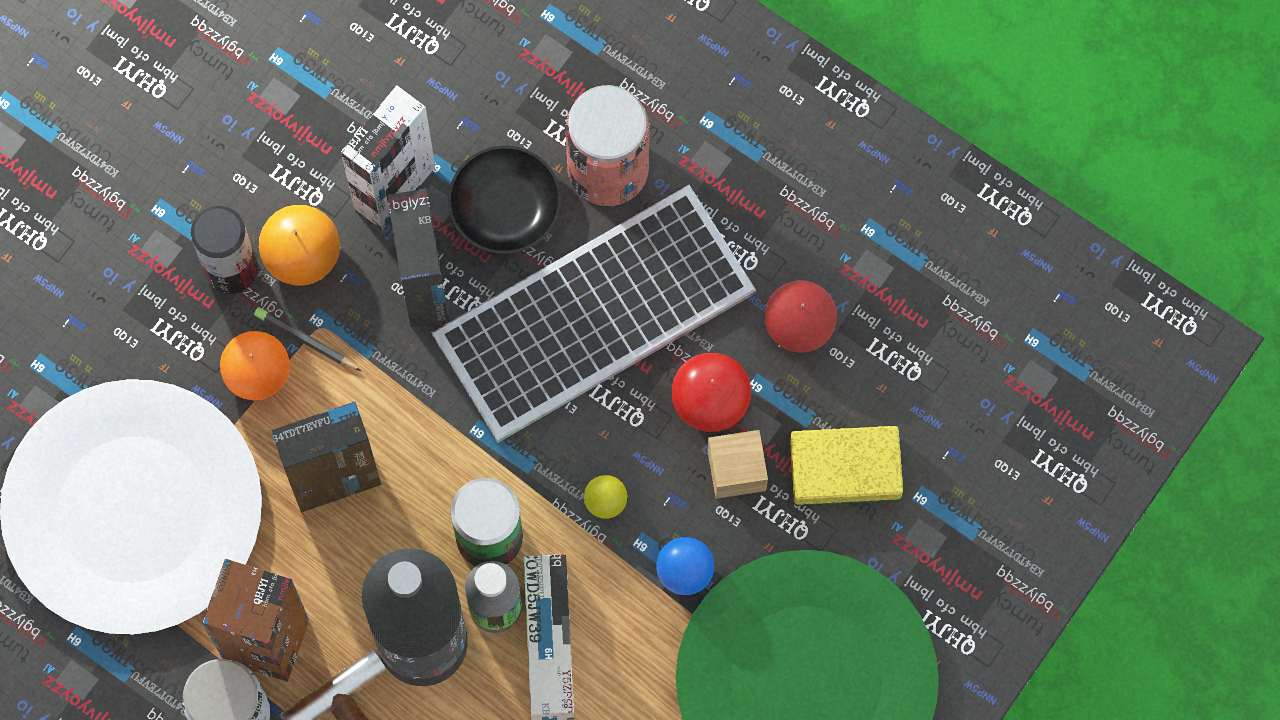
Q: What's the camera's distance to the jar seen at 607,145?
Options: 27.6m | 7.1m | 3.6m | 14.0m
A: 3.6m
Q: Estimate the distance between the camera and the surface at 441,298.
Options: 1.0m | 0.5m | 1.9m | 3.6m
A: 3.6m
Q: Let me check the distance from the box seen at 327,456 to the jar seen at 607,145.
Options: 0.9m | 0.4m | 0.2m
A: 0.4m
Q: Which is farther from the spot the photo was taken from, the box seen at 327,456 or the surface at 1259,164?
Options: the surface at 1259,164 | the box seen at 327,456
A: the surface at 1259,164
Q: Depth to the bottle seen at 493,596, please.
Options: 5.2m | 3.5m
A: 3.5m
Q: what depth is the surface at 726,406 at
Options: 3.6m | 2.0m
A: 3.6m
